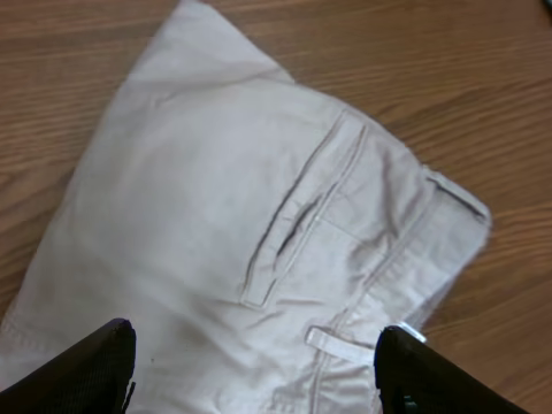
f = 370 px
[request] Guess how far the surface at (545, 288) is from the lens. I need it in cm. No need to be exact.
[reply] The surface at (545, 288) sits about 39 cm away.
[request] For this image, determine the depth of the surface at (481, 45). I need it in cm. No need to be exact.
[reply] Close to 36 cm.
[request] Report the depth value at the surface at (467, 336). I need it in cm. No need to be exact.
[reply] The depth is 36 cm.
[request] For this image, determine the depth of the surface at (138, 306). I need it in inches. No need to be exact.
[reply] About 8 in from the camera.
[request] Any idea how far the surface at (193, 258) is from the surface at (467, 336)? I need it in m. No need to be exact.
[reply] ~0.29 m
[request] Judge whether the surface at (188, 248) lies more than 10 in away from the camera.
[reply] no
